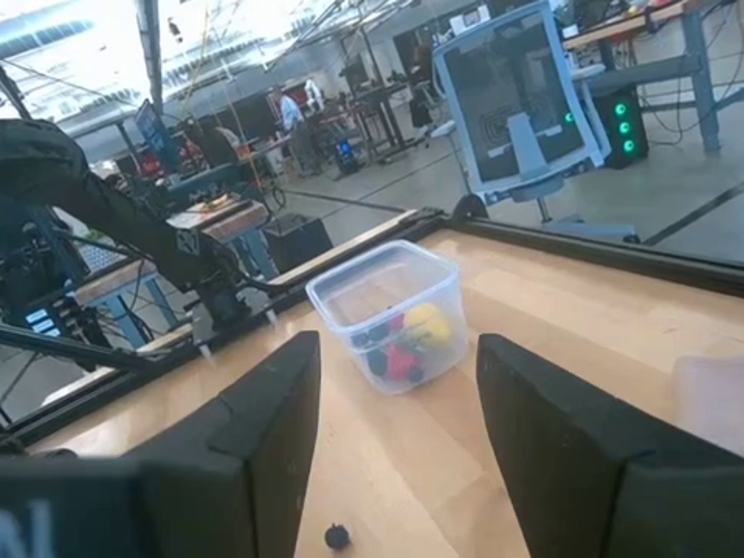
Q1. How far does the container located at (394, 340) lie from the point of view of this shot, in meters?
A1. Around 0.42m.

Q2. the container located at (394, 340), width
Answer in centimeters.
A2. I'd estimate 11cm.

